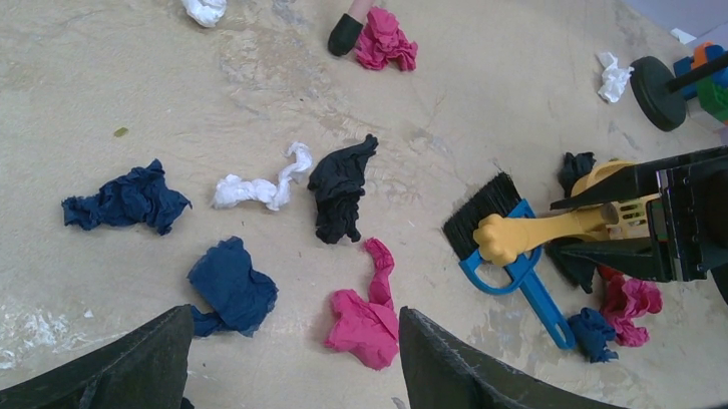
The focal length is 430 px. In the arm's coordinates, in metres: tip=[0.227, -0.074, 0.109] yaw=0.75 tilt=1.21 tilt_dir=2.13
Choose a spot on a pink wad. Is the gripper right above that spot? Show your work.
Pink wad: at (363, 335)
Spot straight below the gripper: (217, 341)
Offset right in the picture ≈ 0.083 m
Offset up in the picture ≈ 0.006 m
Picture right, in the arm's axes = (cos(yaw), sin(yaw)) = (cos(0.75), sin(0.75)) = (0.732, 0.682)
Picture up, in the arm's axes = (-sin(yaw), cos(yaw)) = (-0.682, 0.732)
Move = offset right * picture right + offset up * picture up = 0.083 * (0.732, 0.682) + 0.006 * (-0.682, 0.732) = (0.057, 0.061) m
Target = tip + move = (0.227, -0.074) + (0.057, 0.061) = (0.284, -0.013) m
Length of the move = sqrt(0.057^2 + 0.061^2) = 0.083 m
Lined up (within 0.02 m)? 0.083 >= 0.02, so no
